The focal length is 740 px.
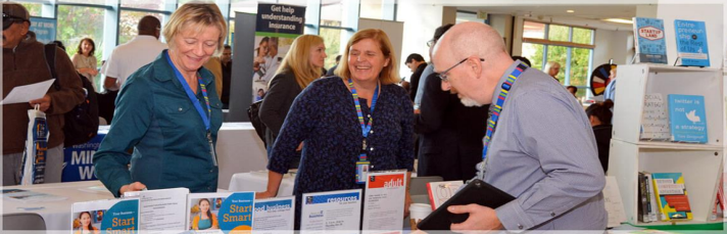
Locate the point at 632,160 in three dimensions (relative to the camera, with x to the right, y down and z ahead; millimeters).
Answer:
(1291, 211, 3553)

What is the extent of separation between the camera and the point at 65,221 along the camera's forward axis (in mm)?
2375

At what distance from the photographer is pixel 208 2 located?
2334 millimetres

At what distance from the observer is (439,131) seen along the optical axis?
412 cm

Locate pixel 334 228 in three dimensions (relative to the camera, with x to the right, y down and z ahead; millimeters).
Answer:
(-86, 330, 2197)

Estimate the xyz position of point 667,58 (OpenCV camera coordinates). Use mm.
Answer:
(1576, -302, 3842)

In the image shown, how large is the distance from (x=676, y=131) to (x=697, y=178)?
331 mm

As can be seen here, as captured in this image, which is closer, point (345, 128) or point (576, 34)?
point (345, 128)

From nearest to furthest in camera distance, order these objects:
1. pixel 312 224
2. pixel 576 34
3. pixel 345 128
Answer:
1. pixel 312 224
2. pixel 345 128
3. pixel 576 34

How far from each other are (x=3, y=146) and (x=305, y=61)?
1555mm

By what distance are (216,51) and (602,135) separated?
2914 mm

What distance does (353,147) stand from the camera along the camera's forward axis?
9.32 ft

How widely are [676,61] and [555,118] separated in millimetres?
2234

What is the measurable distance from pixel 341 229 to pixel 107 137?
2.42ft

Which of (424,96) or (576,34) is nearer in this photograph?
(424,96)

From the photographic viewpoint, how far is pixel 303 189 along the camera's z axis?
289 centimetres

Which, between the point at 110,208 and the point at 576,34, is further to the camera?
the point at 576,34

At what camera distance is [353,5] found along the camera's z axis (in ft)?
51.1

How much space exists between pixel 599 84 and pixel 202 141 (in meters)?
8.80

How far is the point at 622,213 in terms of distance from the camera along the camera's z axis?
3393 millimetres

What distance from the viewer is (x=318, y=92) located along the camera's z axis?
2.85 meters

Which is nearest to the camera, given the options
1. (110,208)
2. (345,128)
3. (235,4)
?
(110,208)

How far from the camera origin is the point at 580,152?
1718 millimetres
